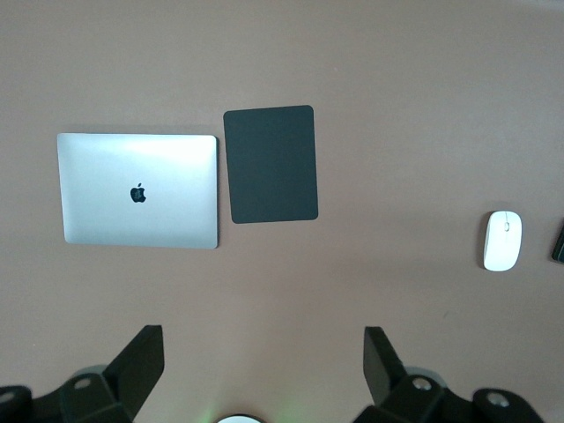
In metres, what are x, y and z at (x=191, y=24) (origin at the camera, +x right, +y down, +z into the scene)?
(-0.165, -0.338, 0.599)

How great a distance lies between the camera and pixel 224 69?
60.8 cm

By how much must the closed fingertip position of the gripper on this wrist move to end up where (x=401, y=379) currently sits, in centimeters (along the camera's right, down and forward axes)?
(4.9, -0.8, -5.2)

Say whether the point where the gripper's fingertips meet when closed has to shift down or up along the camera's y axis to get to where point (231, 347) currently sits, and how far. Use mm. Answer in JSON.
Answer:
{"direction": "down", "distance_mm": 206}

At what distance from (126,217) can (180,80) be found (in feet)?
0.902

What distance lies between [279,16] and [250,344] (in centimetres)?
61.7

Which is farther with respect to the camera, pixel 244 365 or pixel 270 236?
pixel 244 365

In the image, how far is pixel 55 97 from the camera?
24.77 inches

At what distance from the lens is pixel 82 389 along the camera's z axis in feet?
0.331

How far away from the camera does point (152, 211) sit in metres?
0.646

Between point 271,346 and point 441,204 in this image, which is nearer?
point 441,204

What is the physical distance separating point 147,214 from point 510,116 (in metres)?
0.686

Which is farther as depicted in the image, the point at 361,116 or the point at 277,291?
the point at 277,291

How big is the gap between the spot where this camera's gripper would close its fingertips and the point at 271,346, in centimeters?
55.9

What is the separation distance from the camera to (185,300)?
0.678 m

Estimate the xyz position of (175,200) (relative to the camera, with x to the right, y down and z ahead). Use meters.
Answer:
(-0.204, -0.028, 0.640)

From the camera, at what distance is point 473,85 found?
595mm

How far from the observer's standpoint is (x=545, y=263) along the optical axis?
63.7 centimetres

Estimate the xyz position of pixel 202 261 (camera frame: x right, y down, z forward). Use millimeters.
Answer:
(-160, 89, 664)

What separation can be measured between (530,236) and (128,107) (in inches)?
30.92

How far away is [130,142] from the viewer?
2.063 ft

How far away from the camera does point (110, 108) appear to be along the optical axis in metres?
0.628

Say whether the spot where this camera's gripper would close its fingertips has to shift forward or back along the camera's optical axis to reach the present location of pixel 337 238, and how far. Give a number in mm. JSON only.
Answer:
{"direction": "forward", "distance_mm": 482}

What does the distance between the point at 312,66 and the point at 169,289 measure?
50.1cm

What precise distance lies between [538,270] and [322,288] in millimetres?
411
